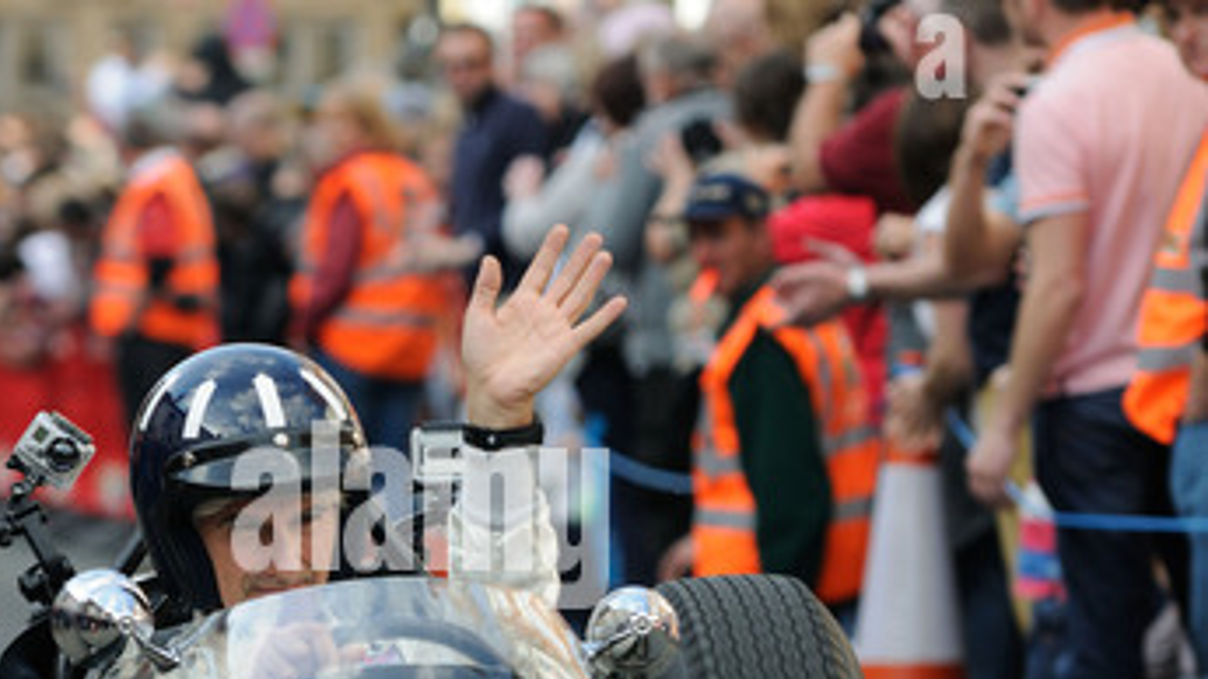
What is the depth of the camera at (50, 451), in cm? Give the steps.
Edge pixels: (75, 424), (28, 490)
Real size ~ 15.9 cm
Size in the image = sqrt((75 - 28)**2 + (490 - 424)**2) = 81 px
Focal length ~ 6200 px
Distance = focal length * real size / size in the image = 6200 * 15.9 / 81 = 1217.0 cm
